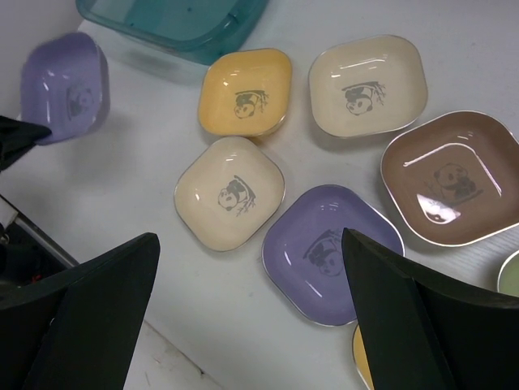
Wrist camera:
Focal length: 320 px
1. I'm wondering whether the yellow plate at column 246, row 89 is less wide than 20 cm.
Yes
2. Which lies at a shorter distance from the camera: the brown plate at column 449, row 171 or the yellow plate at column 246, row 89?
That's the brown plate.
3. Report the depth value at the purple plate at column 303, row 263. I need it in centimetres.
Close to 40.4 cm.
